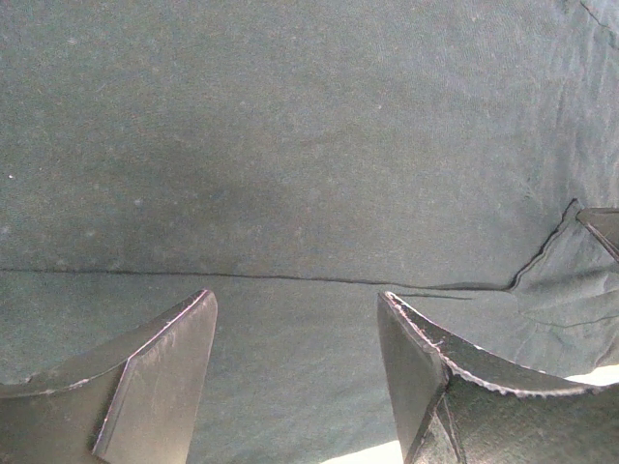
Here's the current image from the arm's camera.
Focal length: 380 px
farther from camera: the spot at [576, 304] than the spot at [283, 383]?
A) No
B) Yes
B

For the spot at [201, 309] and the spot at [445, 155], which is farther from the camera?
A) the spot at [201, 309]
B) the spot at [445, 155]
B

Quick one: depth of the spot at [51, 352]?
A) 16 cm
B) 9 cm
A

